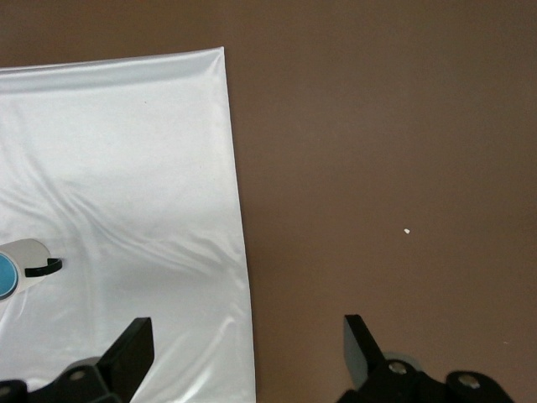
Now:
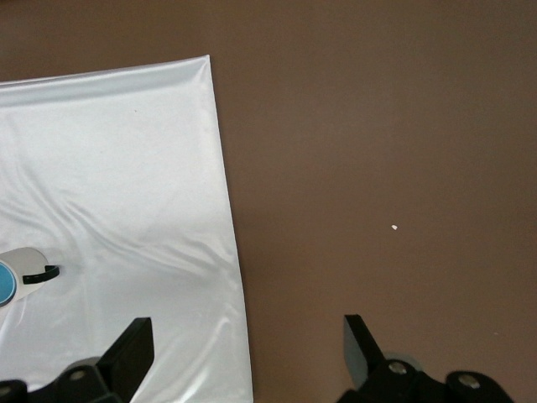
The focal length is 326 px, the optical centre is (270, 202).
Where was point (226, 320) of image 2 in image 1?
[232, 319]
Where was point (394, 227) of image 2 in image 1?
[407, 230]
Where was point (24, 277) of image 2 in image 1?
[26, 270]
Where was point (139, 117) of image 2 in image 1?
[149, 109]
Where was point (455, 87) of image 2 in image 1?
[475, 89]
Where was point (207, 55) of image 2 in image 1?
[221, 47]
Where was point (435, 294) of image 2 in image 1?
[445, 300]
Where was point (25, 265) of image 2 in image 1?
[27, 258]
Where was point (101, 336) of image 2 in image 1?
[103, 332]
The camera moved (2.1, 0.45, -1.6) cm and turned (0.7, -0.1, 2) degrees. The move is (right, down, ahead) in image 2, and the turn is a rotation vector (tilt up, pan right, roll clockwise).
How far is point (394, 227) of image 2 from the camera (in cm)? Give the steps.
In image 1: (407, 230)
Lens distortion: small
Without the rotation = (407, 230) rotated by (-0.7, 0.1, -2) degrees = (409, 229)
Parallax in x = 409 - 394 = 15 px
Pixels from centre = 409 - 270 = 139 px
Depth = (focal length * move right - pixels from centre * move ahead) / parallax = (326 * 2.1 - 139 * (-1.6)) / 15 = (684.6 - (-222.4)) / 15 = 907 / 15 = 60.5 cm
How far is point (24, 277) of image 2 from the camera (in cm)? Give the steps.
In image 1: (26, 270)
Lens distortion: small
Without the rotation = (26, 270) rotated by (-0.7, 0.1, -2) degrees = (29, 283)
Parallax in y = 283 - 277 = 6 px, too small to triangulate
Estimated depth ≈ 54.8 cm
